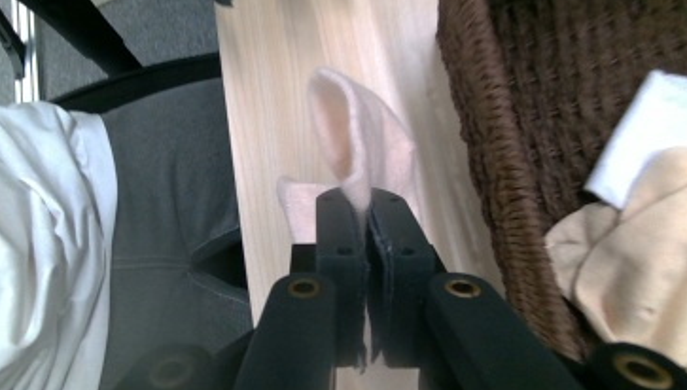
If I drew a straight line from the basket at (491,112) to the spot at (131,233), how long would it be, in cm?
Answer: about 34.6 centimeters
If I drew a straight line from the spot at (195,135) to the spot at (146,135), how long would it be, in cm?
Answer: about 5.1 centimeters
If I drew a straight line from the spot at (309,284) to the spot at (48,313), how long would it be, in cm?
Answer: about 33.2 centimeters
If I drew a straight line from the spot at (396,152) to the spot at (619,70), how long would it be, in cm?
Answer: about 19.3 centimeters
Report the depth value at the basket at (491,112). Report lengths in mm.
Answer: about 166 millimeters
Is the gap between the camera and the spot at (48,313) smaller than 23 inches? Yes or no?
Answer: yes
